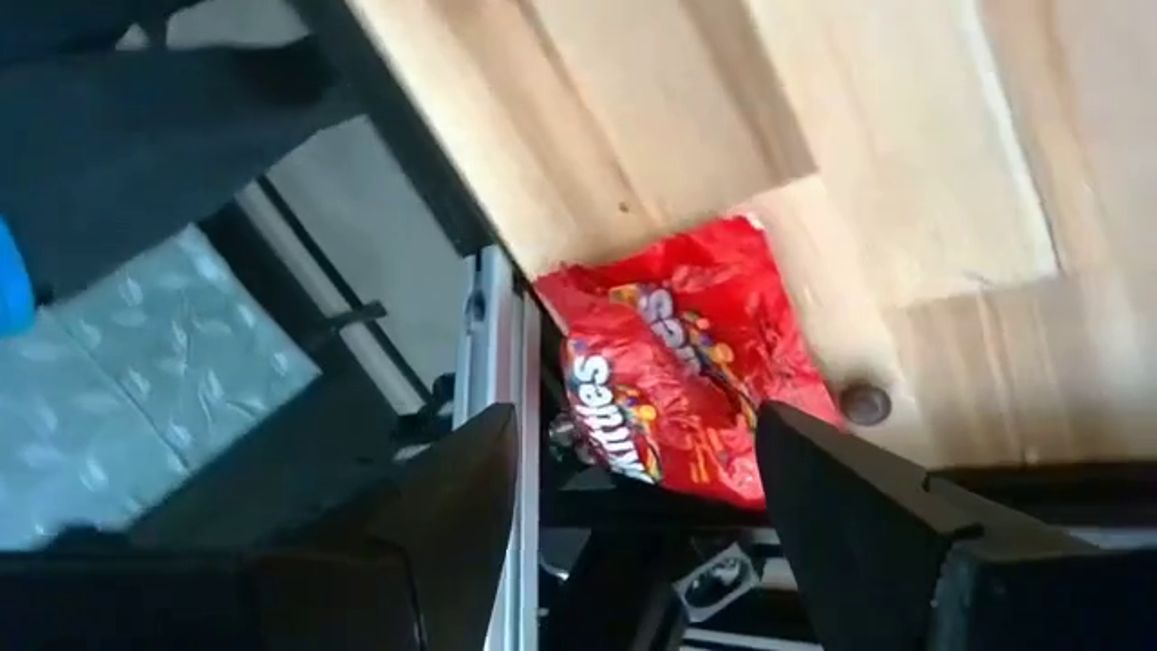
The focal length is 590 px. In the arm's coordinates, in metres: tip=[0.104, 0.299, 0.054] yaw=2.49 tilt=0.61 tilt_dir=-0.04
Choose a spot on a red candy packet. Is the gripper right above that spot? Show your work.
Red candy packet: pixel (684, 349)
Going straight down, the gripper lands at: (742, 278)
Error right in the image ≈ -0.010 m
Error up in the image ≈ -0.024 m
Image right, in the arm's axes = (cos(yaw), sin(yaw)) = (cos(2.49), sin(2.49)) = (-0.795, 0.606)
Image up, in the arm's axes = (-sin(yaw), cos(yaw)) = (-0.606, -0.795)
Move = error right × image right + error up × image up = -0.010 × (-0.795, 0.606) + (-0.024) × (-0.606, -0.795) = (0.022, 0.013) m
Target = tip + move = (0.104, 0.299) + (0.022, 0.013) = (0.126, 0.312) m
Length of the move = √(0.022² + 0.013²) = 0.026 m
Lined up (within 0.02 m)? 0.026 ≥ 0.02, so no
